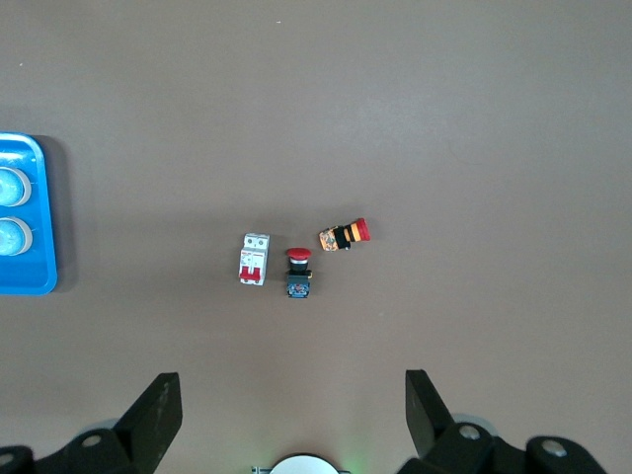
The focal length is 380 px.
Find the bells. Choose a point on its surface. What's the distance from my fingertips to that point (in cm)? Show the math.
Where the fingertips would meet: at (293, 377), depth ≈ 16.4 cm
Bells: at (11, 187), depth ≈ 59.5 cm
Forward = object depth − fingertip depth = 59.5 − 16.4 = 43.1 cm
Right of the fingertips ≈ -47.2 cm
Down from the fingertips ≈ -14.1 cm
Distance = √(forward² + right² + down²) = √(43.1² + (-47.2)² + (-14.1)²) = 65.5 cm
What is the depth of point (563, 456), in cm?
9.1
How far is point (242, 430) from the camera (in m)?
0.715
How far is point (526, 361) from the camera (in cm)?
67.6
